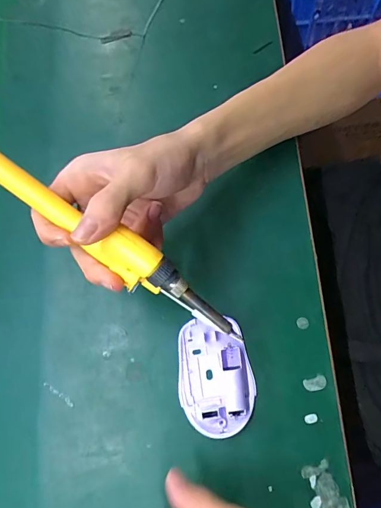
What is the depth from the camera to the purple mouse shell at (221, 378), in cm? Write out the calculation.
Edge pixels: (208, 320), (208, 437)
Actual size across the line of sight ≈ 9.9 cm
Apparent size = 437 - 320 = 117 px
Focal length ≈ 370 px
Distance = focal length · actual size / apparent size = 370 · 9.9 / 117 = 31.3 cm
